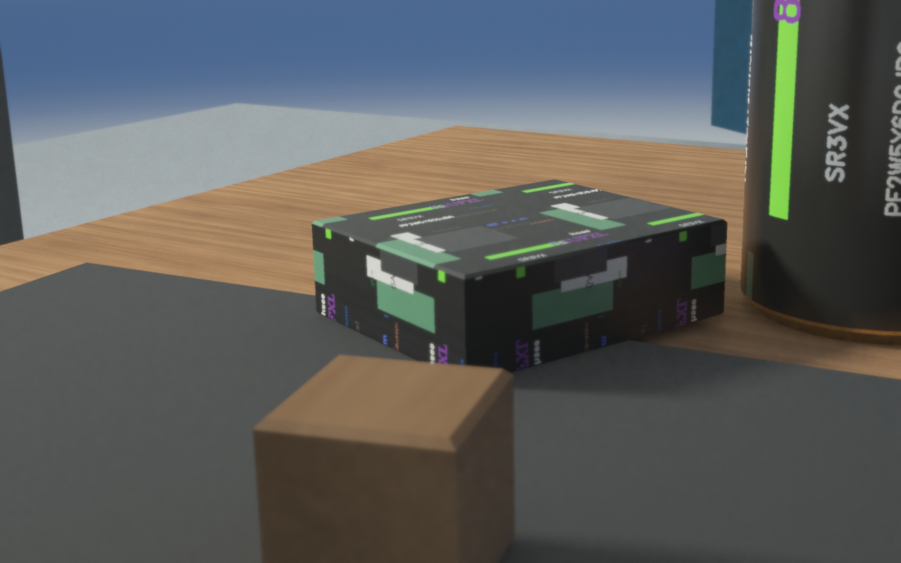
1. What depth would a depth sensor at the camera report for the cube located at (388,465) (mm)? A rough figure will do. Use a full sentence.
The camera is separated from the cube located at (388,465) by 184 millimeters.
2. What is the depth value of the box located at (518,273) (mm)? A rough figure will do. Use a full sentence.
The box located at (518,273) appears at a camera distance of 293 millimeters.
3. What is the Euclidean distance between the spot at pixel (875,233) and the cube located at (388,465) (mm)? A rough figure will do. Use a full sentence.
The segment joining the spot at pixel (875,233) and the cube located at (388,465) has a length of 174 millimeters.
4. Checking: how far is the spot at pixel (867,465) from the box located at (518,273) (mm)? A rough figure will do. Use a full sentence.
From the spot at pixel (867,465) to the box located at (518,273) it is 90 millimeters.
